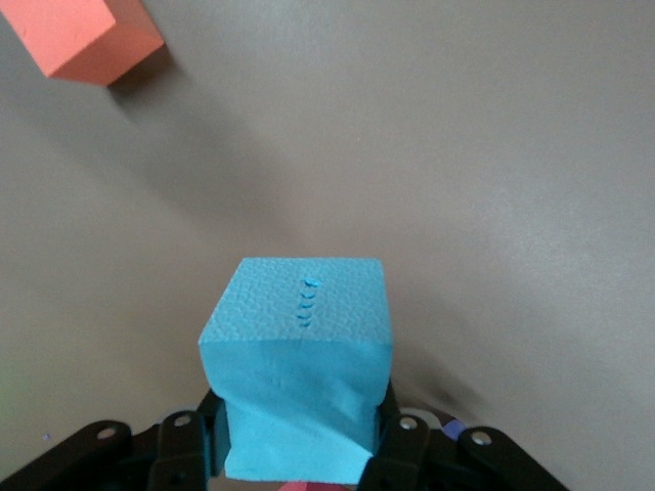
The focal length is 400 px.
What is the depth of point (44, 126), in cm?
31.4
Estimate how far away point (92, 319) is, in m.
0.364
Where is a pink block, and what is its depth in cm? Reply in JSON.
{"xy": [87, 41], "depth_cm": 23.7}
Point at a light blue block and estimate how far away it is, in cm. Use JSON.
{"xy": [297, 337], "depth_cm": 11.6}
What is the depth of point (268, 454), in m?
0.135
